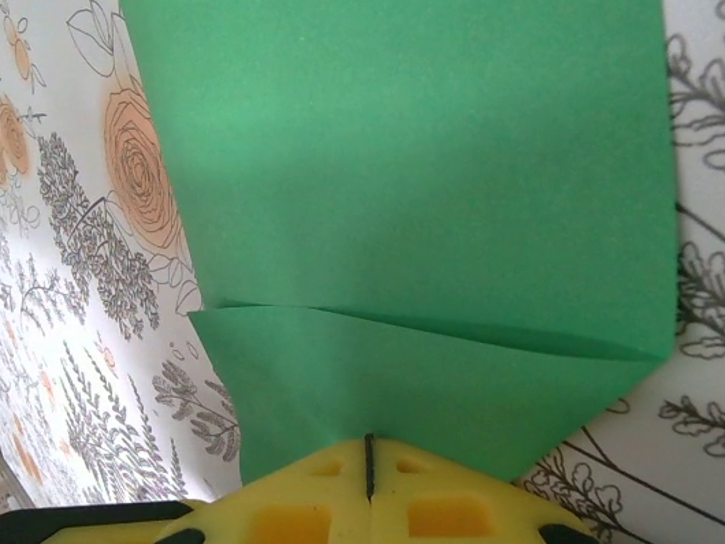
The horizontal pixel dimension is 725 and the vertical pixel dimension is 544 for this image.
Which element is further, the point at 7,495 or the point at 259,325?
the point at 7,495

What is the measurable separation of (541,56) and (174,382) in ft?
0.441

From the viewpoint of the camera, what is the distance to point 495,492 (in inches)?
2.79

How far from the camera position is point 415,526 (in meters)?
0.070

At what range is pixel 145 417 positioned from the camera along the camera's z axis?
0.599ft

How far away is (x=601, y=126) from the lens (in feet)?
0.173

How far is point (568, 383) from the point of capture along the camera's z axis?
2.49 inches

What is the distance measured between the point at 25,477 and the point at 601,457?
1.823 ft

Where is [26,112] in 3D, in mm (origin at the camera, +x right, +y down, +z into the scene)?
(-114, -54, 178)

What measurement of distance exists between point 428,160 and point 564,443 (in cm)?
4.0

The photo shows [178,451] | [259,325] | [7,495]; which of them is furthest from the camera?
[7,495]

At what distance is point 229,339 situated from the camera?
0.118 m

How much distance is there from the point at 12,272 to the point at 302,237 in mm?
243

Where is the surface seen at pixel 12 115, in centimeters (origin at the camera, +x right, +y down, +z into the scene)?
(-12.7, -5.7, 19.1)

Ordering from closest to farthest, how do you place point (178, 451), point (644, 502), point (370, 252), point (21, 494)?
point (644, 502) < point (370, 252) < point (178, 451) < point (21, 494)

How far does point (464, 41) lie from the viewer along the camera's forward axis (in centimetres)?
6.1

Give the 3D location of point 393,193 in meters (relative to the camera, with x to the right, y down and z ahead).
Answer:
(0.004, -0.011, 0.075)

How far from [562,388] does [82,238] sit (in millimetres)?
163

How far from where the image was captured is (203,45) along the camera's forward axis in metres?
0.095

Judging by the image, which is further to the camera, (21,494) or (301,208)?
(21,494)

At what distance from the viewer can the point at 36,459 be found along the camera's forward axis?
399 mm

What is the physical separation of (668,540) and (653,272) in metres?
0.032

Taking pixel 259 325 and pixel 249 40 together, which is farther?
pixel 259 325
